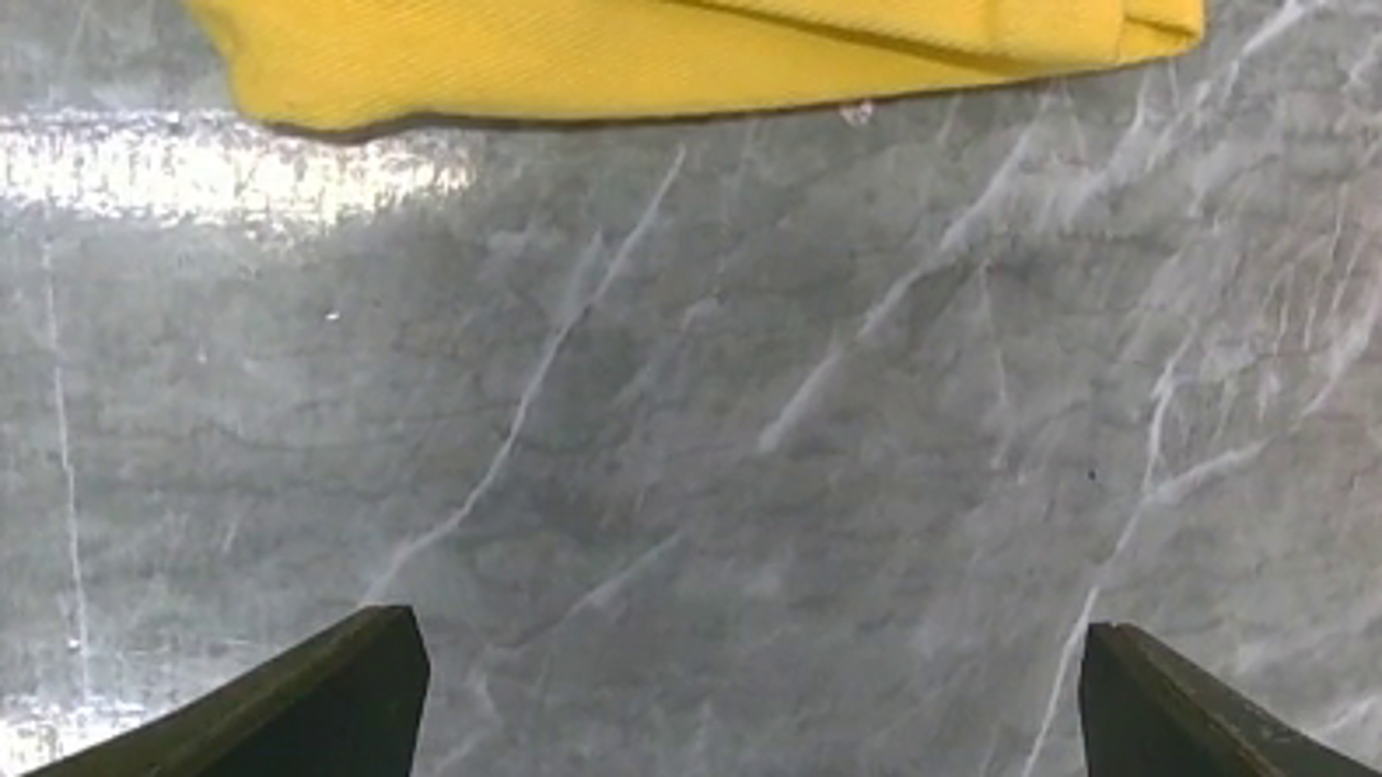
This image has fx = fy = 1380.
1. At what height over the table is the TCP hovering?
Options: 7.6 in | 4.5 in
4.5 in
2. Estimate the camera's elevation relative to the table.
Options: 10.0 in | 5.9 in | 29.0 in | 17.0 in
10.0 in
